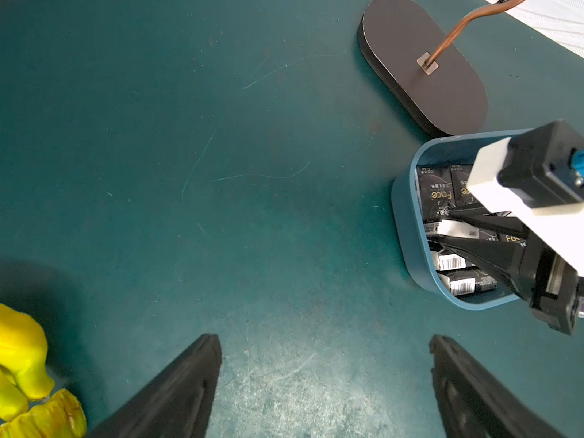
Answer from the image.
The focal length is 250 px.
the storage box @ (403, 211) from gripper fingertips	0.195 metres
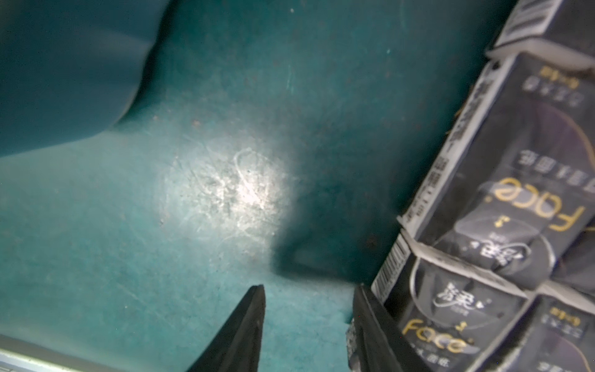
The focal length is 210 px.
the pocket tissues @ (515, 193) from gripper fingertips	0.088 metres
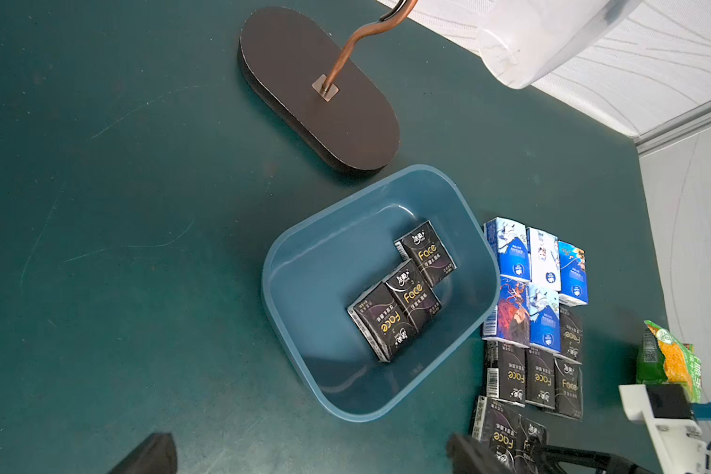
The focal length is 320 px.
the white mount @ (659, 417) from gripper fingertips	0.381 metres
